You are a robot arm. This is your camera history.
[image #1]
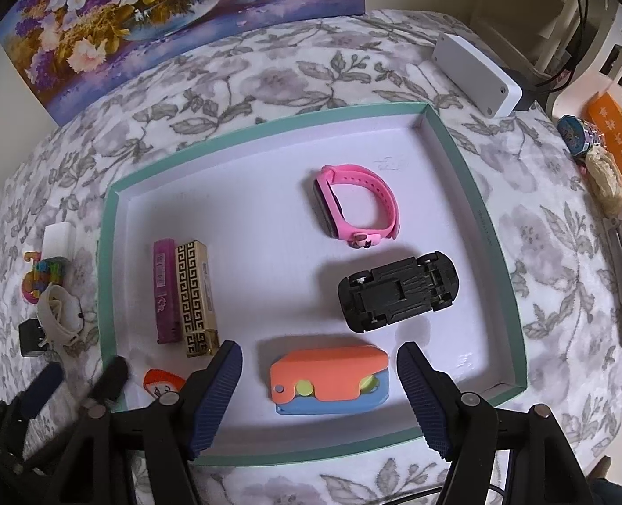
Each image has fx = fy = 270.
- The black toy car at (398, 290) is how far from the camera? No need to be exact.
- about 15 centimetres
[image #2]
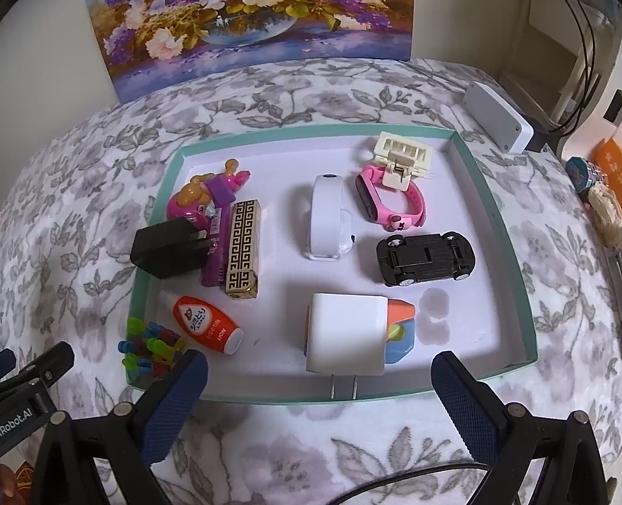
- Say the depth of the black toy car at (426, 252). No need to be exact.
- about 17 centimetres
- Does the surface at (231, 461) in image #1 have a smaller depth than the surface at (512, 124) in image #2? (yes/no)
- yes
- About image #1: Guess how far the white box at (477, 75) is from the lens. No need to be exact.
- about 20 centimetres
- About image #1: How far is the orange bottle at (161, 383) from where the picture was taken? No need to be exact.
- about 15 centimetres
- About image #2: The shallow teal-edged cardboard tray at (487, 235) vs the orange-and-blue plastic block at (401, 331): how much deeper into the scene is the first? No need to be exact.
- about 4 centimetres
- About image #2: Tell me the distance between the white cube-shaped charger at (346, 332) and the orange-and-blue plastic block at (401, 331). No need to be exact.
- about 5 centimetres
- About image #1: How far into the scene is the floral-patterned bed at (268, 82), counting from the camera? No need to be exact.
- about 25 centimetres
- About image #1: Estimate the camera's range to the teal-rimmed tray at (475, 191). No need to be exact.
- about 16 centimetres
